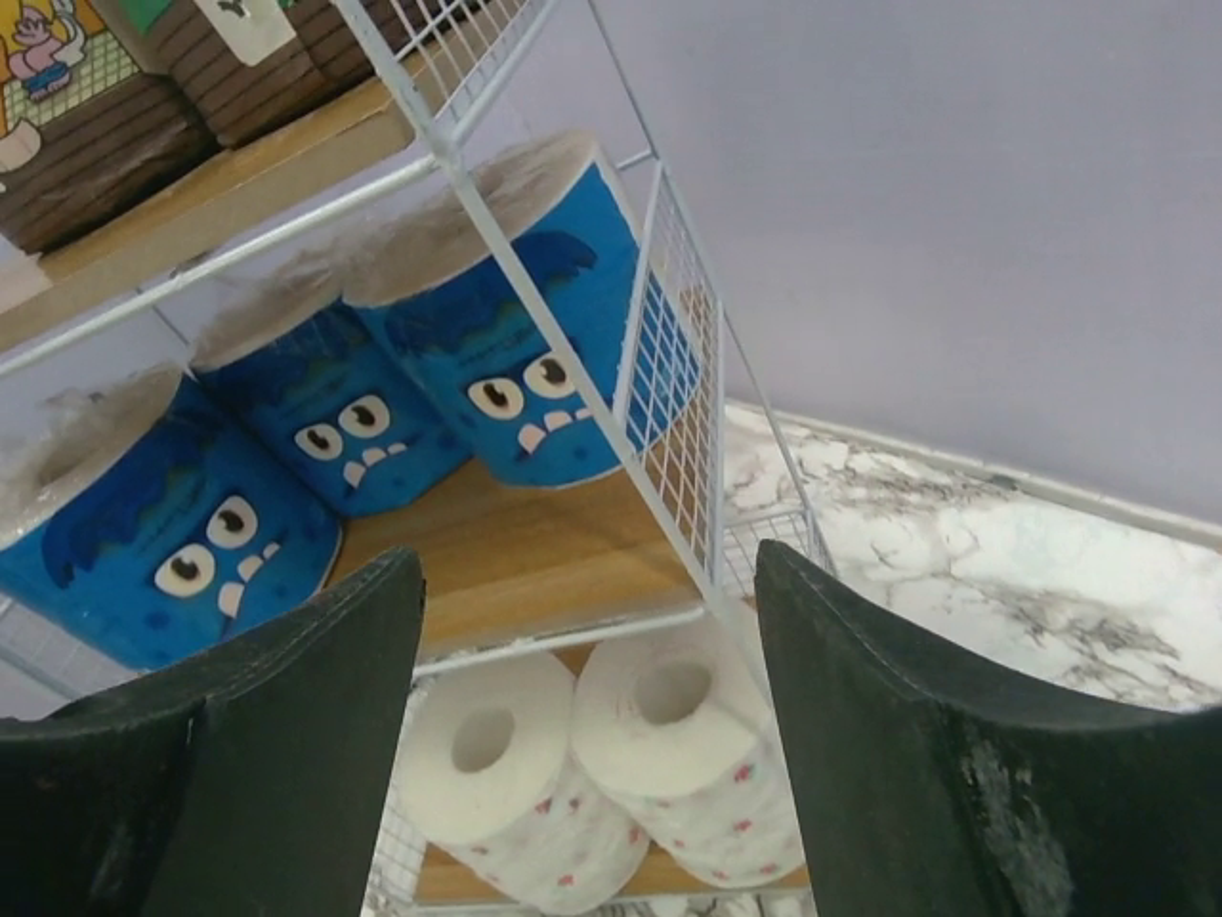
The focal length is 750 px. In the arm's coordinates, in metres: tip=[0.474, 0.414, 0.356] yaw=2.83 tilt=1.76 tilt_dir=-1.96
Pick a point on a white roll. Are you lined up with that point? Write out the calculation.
White roll: at (493, 788)
Spot straight below the gripper: below the picture
Gap right in the picture ≈ -0.154 m
Gap up in the picture ≈ 0.089 m
Picture right, in the arm's axes = (cos(yaw), sin(yaw)) = (cos(2.83), sin(2.83)) = (-0.952, 0.307)
Picture up, in the arm's axes = (-sin(yaw), cos(yaw)) = (-0.307, -0.952)
Move = gap right × picture right + gap up × picture up = -0.154 × (-0.952, 0.307) + 0.089 × (-0.307, -0.952) = (0.119, -0.132) m
Target = tip + move = (0.474, 0.414) + (0.119, -0.132) = (0.593, 0.282) m
Distance to move = √(0.119² + (-0.132)²) = 0.178 m
Lined up (within 0.02 m)? 0.178 ≥ 0.02, so no
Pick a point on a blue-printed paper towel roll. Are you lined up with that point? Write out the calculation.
Blue-printed paper towel roll: at (159, 535)
Spot straight below the gripper: below the picture
Gap right in the picture ≈ -0.189 m
Gap up in the picture ≈ 0.101 m
Picture right, in the arm's axes = (cos(yaw), sin(yaw)) = (cos(2.83), sin(2.83)) = (-0.952, 0.307)
Picture up, in the arm's axes = (-sin(yaw), cos(yaw)) = (-0.307, -0.952)
Move = gap right × picture right + gap up × picture up = -0.189 × (-0.952, 0.307) + 0.101 × (-0.307, -0.952) = (0.149, -0.154) m
Target = tip + move = (0.474, 0.414) + (0.149, -0.154) = (0.623, 0.260) m
Distance to move = √(0.149² + (-0.154)²) = 0.214 m
Lined up (within 0.02 m)? 0.214 ≥ 0.02, so no
